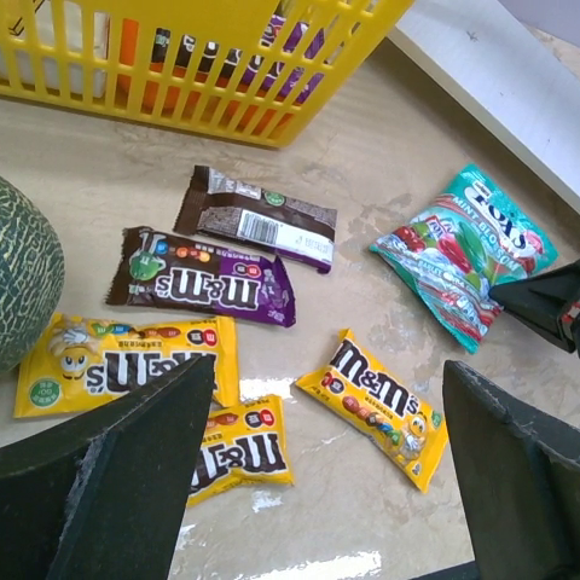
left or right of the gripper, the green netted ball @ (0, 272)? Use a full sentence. The lateral correction needed for the green netted ball @ (0, 272) is to the left.
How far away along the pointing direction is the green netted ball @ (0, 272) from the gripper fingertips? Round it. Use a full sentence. Counting only the direction the gripper points, the green netted ball @ (0, 272) is ahead of the jaw tips by 6 centimeters.
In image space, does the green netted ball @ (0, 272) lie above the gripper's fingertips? Yes.
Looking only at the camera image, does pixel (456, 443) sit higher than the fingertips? No.
